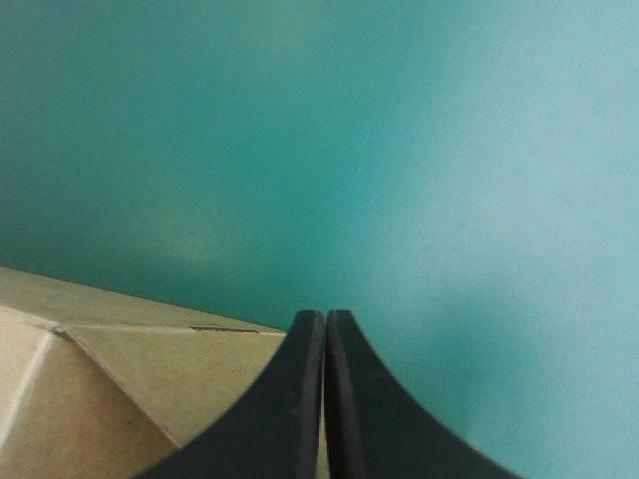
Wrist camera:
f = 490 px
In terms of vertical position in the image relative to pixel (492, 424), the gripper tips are further up.
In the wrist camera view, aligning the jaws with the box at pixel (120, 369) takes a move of 5 cm left and 1 cm down.
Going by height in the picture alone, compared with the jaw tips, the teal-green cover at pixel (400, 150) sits higher.
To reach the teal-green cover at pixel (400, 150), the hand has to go right.
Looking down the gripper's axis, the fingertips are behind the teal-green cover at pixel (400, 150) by 18 cm.
